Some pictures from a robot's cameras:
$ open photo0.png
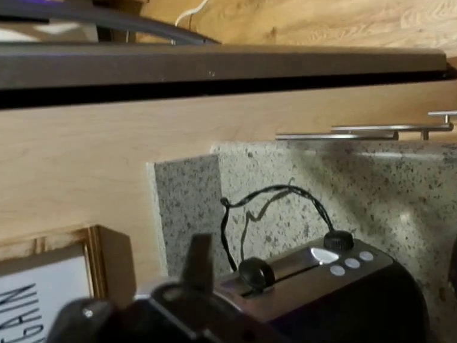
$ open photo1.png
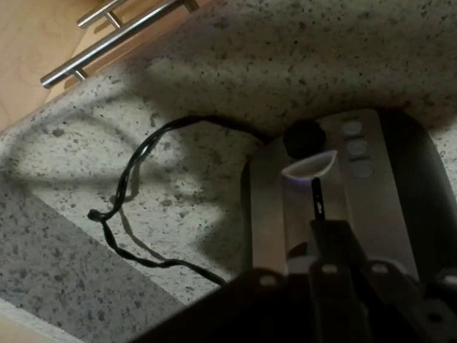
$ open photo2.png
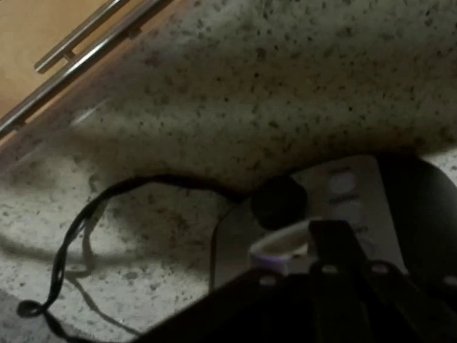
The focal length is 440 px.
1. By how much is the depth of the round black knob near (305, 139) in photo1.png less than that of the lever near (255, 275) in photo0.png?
0.063 m
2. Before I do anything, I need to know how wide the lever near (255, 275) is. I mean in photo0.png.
0.029 m
